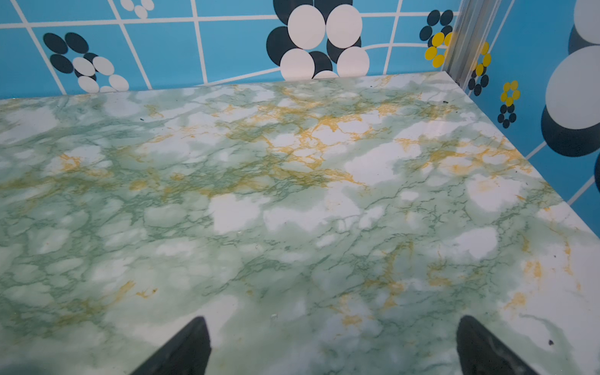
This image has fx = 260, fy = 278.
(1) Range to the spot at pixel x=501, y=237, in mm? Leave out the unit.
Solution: 196
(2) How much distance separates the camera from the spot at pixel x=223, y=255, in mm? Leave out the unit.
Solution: 212
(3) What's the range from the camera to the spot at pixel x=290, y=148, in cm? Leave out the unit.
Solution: 28.7
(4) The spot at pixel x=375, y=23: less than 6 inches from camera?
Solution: No.
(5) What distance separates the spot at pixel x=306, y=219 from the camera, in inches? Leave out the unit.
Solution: 8.9
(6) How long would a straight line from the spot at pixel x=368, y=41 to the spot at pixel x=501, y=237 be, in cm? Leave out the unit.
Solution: 32.9
